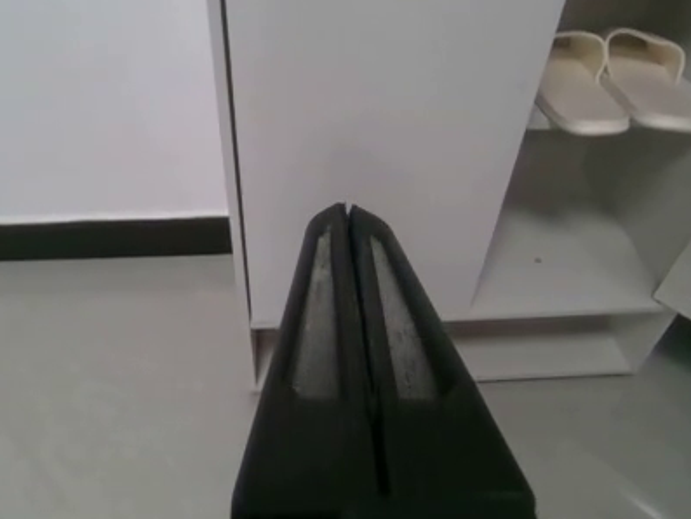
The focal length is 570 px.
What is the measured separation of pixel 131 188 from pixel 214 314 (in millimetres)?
185

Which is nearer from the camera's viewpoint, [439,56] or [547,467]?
[439,56]

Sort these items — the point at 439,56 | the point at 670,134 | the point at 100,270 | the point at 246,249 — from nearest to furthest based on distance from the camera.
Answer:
the point at 439,56 < the point at 246,249 < the point at 670,134 < the point at 100,270

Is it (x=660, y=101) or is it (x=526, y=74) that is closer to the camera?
(x=526, y=74)

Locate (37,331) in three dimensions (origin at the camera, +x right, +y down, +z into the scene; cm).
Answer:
(-37.4, 8.7, 65.4)

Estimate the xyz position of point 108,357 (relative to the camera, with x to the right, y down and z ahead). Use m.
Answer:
(-0.279, 0.115, 0.642)

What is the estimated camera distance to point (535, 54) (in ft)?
1.26

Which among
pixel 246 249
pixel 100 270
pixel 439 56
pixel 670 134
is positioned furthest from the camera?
pixel 100 270

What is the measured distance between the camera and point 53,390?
60.8cm

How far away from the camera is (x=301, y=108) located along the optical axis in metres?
0.39

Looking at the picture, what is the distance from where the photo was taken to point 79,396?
60.8 centimetres

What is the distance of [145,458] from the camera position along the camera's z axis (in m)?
0.57

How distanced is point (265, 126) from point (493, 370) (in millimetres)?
425

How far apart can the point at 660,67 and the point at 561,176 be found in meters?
0.18

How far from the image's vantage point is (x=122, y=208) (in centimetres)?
69.3

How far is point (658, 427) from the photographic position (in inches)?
25.88

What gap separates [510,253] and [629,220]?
0.455 feet

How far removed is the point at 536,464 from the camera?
0.61 meters

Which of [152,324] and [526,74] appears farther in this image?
[152,324]

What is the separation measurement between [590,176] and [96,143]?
23.21 inches

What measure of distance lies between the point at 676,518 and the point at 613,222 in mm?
309

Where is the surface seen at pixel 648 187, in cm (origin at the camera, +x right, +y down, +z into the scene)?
(30.9, -7.5, 61.1)

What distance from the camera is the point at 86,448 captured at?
0.57 meters
